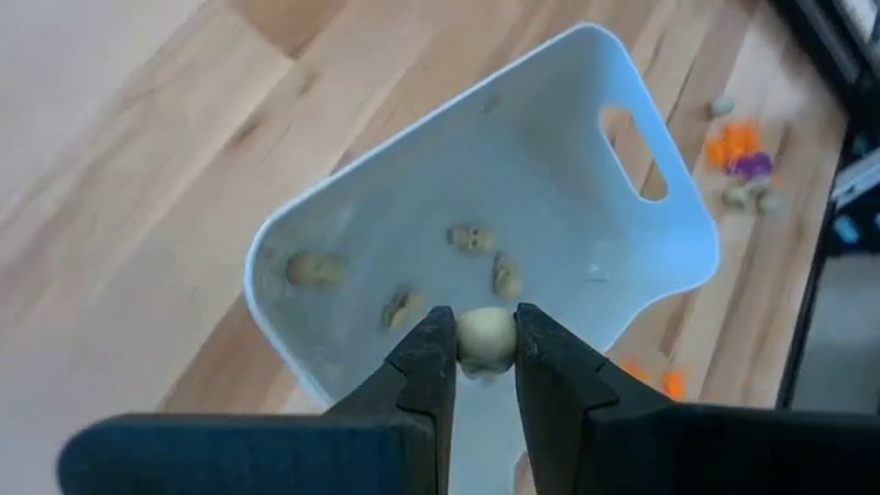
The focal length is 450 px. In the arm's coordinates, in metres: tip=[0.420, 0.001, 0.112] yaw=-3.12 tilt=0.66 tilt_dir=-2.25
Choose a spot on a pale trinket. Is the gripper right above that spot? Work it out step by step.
Pale trinket: at (484, 337)
Where the gripper would land: (354, 322)
Error right in the picture ≈ -0.007 m, after correcting for the viewing angle (in raw pixels, the point is right of the landing spot)
Error up in the picture ≈ -0.002 m
Picture right, in the arm's axes = (cos(yaw), sin(yaw)) = (cos(-3.12), sin(-3.12)) = (-1.000, -0.022)
Picture up, in the arm's axes = (-sin(yaw), cos(yaw)) = (0.022, -1.000)
Move = error right × picture right + error up × picture up = -0.007 × (-1.000, -0.022) + (-0.002) × (0.022, -1.000) = (0.007, 0.002) m
New position = tip + move = (0.420, 0.001) + (0.007, 0.002) = (0.427, 0.003) m
Length of the move = √(0.007² + 0.002²) = 0.007 m
Lined up (within 0.02 m)? 0.007 < 0.02, so yes
